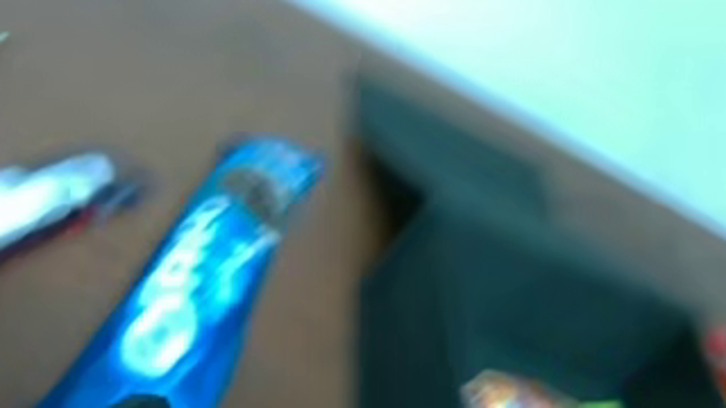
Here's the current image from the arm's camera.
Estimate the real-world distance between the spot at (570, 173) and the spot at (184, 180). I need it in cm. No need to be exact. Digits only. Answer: 41
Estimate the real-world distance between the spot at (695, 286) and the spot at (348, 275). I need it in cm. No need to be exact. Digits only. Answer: 41
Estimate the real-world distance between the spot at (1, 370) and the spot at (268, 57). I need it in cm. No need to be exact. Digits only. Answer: 30
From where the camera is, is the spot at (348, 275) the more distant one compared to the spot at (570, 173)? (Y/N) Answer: N.
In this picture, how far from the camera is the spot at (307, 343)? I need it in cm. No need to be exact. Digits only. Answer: 37
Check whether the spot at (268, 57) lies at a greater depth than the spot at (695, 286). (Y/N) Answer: N.
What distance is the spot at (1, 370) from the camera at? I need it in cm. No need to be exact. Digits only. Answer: 29
